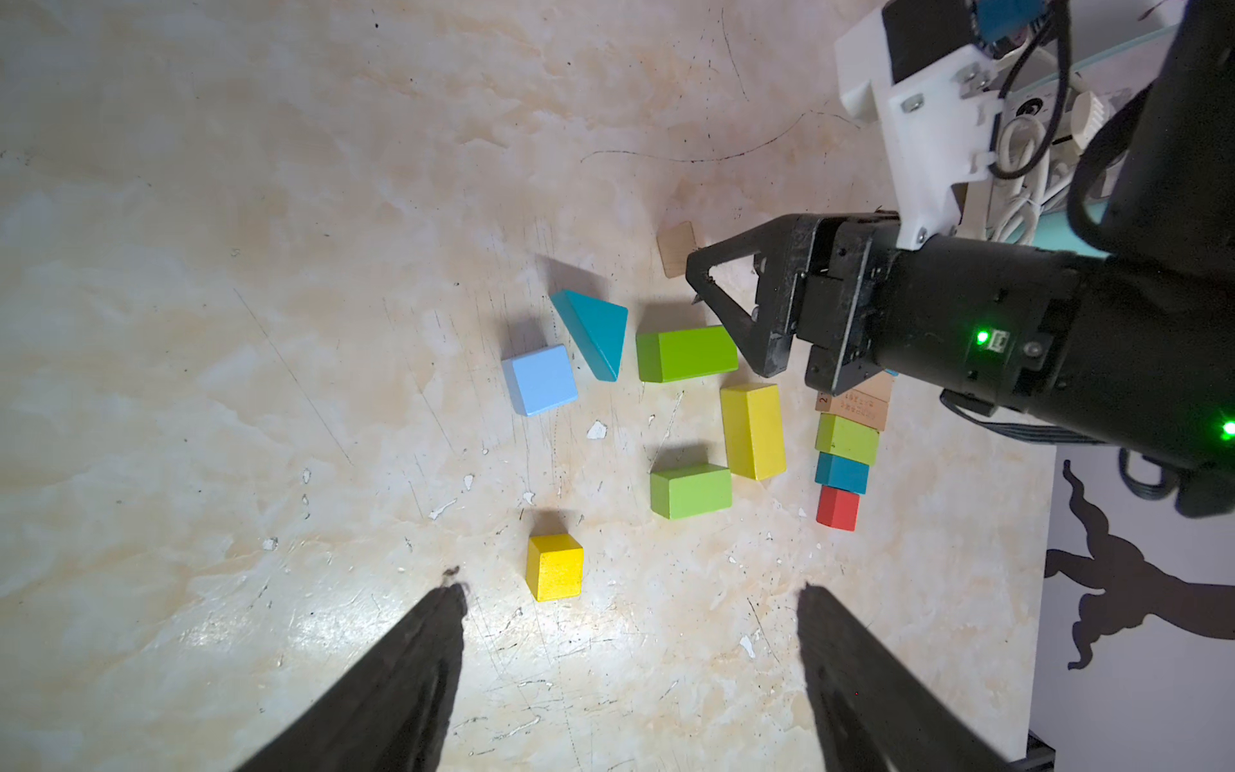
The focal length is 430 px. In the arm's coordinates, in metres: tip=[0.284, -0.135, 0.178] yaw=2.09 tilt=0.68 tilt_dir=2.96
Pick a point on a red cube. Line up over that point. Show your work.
Red cube: pixel (838, 502)
Where the gripper would land: (485, 475)
Offset right in the image ~ 0.280 m
Offset up in the image ~ -0.046 m
Image right, in the arm's axes = (cos(yaw), sin(yaw)) = (cos(2.09), sin(2.09)) = (-0.496, 0.868)
Image up, in the arm's axes = (-sin(yaw), cos(yaw)) = (-0.868, -0.496)
Move = offset right * image right + offset up * image up = 0.280 * (-0.496, 0.868) + (-0.046) * (-0.868, -0.496) = (-0.099, 0.266) m
Goal = tip + move = (0.284, -0.135) + (-0.099, 0.266) = (0.185, 0.131) m
Distance to move = sqrt((-0.099)**2 + 0.266**2) = 0.284 m
Lined up already (within 0.02 m)? 0.284 >= 0.02, so no
